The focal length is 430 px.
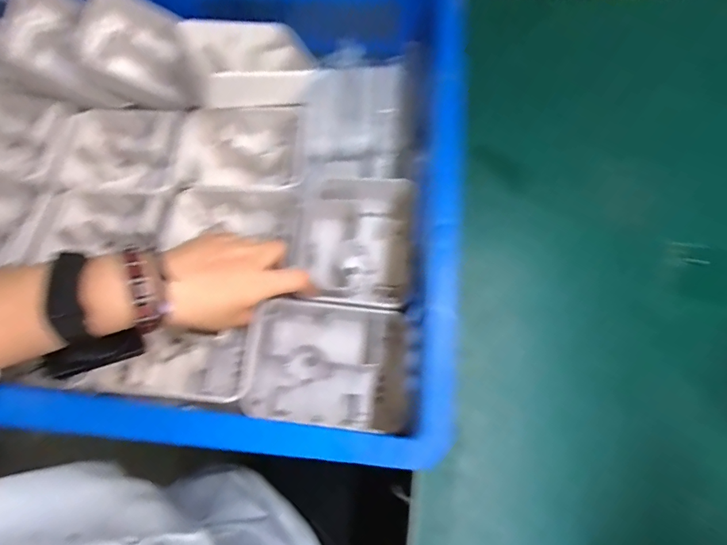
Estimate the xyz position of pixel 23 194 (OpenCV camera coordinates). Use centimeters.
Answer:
(-37.2, -8.6, 43.2)

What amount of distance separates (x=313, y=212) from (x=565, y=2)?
398mm

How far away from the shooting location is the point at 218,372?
37.0 cm

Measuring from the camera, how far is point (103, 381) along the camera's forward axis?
0.341 m

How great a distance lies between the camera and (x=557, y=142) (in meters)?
0.609

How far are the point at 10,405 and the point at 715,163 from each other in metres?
0.726

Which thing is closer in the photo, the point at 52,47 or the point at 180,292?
the point at 180,292

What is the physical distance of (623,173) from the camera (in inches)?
23.30

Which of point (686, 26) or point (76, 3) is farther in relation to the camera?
point (686, 26)

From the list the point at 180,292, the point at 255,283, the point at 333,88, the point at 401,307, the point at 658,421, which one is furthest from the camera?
the point at 333,88

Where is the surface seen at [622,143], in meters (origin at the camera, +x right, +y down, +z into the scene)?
(0.323, -0.164, 0.589)

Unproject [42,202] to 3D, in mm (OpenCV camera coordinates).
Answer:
(-325, -71, 401)

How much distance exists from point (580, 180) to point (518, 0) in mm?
237

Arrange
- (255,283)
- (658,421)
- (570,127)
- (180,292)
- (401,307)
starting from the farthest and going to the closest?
1. (570,127)
2. (658,421)
3. (401,307)
4. (255,283)
5. (180,292)

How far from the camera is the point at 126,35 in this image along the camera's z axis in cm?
45.3

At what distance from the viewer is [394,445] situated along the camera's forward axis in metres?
0.270

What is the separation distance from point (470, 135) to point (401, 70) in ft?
0.497

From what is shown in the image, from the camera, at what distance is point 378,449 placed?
27.0cm

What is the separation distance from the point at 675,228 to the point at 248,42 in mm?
550

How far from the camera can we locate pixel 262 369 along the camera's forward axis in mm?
360

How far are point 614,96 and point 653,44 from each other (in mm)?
62

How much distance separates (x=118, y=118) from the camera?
44.7 centimetres
